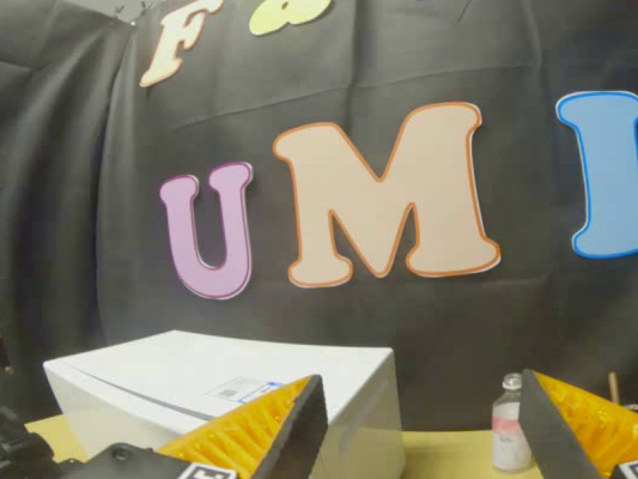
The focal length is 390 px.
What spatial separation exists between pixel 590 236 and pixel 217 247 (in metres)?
0.67

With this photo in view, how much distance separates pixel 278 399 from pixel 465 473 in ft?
1.54

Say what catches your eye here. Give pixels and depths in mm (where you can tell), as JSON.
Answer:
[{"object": "small clear bottle", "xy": [509, 424]}, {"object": "microwave", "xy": [212, 392], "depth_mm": 366}]

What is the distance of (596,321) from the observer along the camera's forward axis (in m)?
0.46

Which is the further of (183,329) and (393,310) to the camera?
(183,329)

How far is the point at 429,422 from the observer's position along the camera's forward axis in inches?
22.67

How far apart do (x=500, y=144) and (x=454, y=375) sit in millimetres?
424

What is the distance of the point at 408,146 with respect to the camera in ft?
1.91

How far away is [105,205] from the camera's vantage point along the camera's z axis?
0.98 metres

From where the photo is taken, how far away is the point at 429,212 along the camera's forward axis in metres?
0.57

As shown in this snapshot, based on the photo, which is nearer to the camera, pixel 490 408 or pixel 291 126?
pixel 490 408

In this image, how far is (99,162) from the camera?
99.5 centimetres

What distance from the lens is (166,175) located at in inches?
33.23

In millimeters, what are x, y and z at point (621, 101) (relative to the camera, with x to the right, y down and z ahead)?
(459, -249, 424)

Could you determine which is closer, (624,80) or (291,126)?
(624,80)

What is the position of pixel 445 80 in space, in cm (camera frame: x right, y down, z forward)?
(19.6, -29.7, 55.7)

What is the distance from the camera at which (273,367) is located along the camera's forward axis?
0.45 metres

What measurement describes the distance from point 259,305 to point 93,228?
2.114ft
